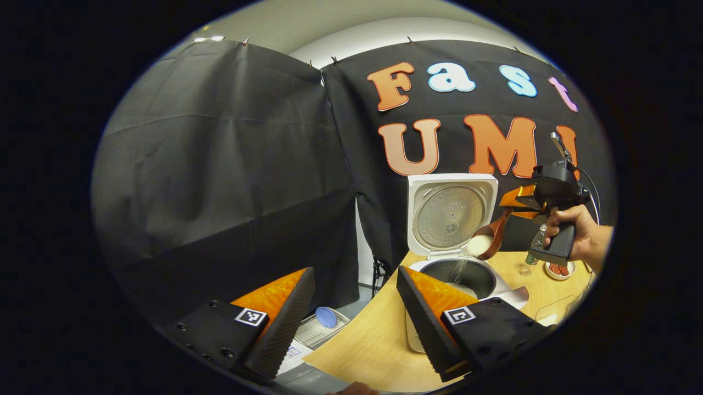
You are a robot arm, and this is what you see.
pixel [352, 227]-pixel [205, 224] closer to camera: Pixel [205, 224]
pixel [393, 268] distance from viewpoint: 1122 millimetres
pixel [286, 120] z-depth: 647 millimetres
